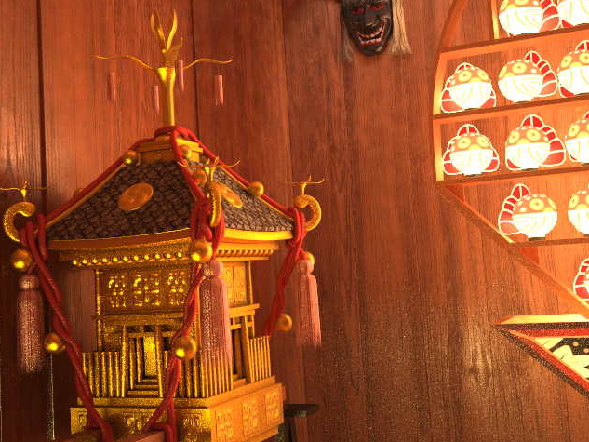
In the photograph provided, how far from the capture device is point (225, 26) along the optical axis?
10.3 ft

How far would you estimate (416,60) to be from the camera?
11.2ft

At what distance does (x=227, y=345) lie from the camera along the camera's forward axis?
5.68ft

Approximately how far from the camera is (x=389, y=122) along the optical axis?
11.3 ft

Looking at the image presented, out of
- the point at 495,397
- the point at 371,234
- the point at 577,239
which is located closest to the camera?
the point at 577,239

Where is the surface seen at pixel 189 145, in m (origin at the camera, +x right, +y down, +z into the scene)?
(-0.27, -0.19, 2.08)

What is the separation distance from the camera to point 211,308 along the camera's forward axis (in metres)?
1.73

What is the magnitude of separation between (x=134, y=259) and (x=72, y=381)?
0.46 meters

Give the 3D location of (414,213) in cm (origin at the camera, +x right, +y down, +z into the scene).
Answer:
(49, -3, 339)

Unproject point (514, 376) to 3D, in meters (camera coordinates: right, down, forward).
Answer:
(0.85, 0.60, 3.21)

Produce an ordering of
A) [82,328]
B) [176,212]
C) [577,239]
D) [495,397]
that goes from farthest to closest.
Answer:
[495,397], [577,239], [82,328], [176,212]

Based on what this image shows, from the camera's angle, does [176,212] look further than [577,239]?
No

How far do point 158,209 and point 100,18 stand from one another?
0.81 m

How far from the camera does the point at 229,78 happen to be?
313 centimetres

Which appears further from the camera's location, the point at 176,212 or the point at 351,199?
the point at 351,199

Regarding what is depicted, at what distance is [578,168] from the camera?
254 centimetres

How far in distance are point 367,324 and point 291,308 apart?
32cm

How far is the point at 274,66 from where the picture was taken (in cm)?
353

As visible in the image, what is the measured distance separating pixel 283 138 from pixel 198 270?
1.70 m

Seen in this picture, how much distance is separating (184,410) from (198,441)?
74mm

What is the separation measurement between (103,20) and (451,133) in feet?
5.05

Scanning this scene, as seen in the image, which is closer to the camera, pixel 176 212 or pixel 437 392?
pixel 176 212

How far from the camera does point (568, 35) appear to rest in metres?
2.60
